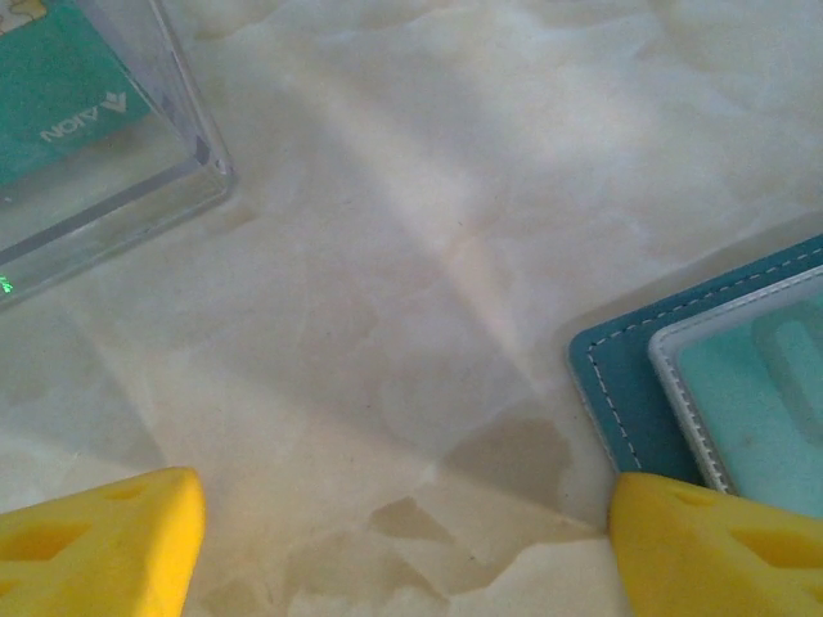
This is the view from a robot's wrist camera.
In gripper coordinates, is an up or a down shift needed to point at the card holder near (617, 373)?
Up
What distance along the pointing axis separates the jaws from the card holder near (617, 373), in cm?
1 centimetre
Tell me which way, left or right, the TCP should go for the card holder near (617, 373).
Right
